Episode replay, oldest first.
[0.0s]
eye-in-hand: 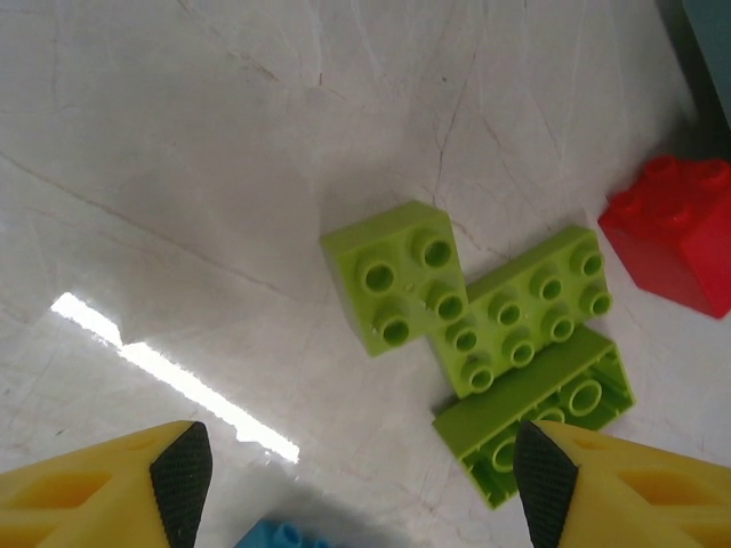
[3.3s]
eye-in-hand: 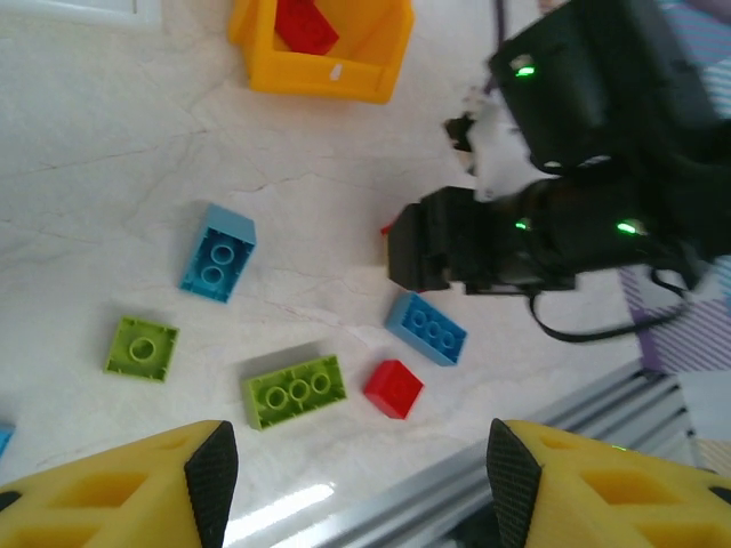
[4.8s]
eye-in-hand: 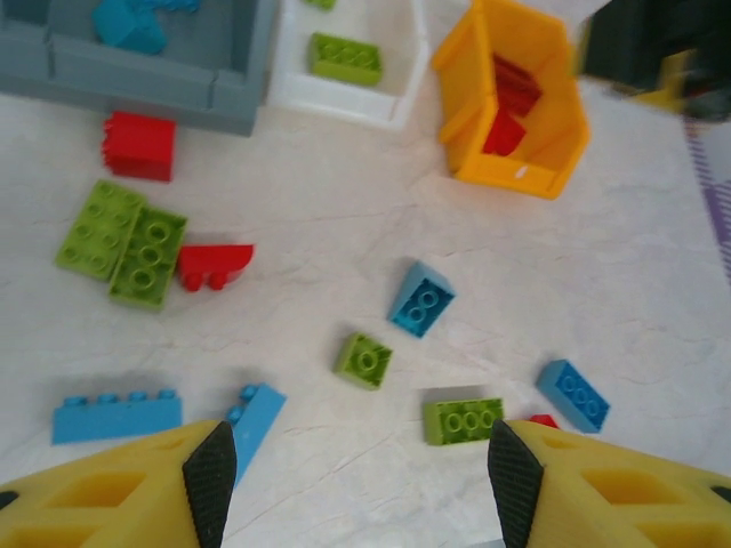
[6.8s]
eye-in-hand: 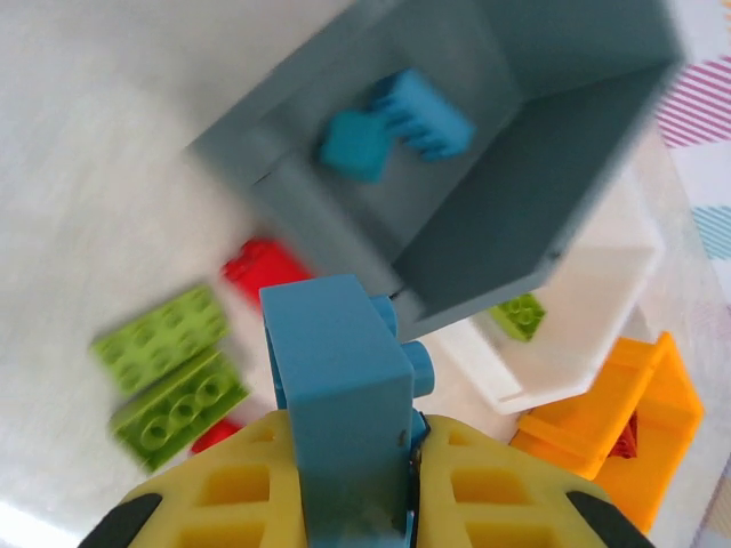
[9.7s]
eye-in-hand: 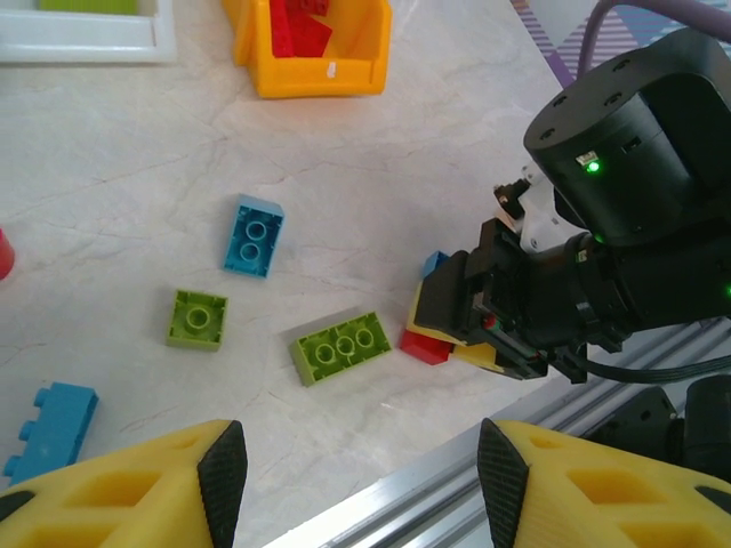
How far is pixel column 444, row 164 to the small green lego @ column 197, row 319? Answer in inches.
11.3 inches.
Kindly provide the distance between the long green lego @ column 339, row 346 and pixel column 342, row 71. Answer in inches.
9.2 inches.
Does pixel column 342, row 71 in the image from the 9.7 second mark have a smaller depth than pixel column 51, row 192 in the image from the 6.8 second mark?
No.
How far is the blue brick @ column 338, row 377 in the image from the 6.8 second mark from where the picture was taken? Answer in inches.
2.5 inches.
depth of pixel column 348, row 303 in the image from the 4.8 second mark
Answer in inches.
13.9 inches.
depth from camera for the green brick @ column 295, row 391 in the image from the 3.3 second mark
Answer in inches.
11.6 inches.
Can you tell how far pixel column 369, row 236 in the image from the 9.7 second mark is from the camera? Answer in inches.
14.8 inches.
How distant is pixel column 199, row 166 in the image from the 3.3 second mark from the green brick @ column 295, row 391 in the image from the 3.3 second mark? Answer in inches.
6.5 inches.
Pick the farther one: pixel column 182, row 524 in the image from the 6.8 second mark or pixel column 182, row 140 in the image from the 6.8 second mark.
Pixel column 182, row 140 in the image from the 6.8 second mark.
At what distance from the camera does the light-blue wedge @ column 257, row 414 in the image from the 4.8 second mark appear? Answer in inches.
10.7 inches.
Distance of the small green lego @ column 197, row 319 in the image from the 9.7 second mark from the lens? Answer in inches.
10.9 inches.
